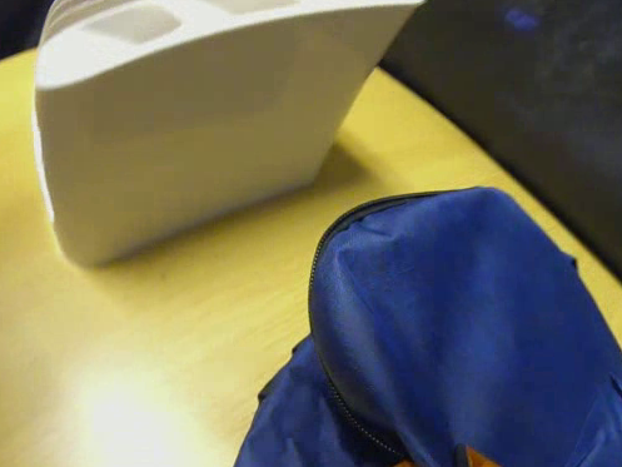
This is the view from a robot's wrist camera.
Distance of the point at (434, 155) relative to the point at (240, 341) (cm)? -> 33.7 cm
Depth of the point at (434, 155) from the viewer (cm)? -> 44.9 cm
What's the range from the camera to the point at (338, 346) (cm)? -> 12.6 cm
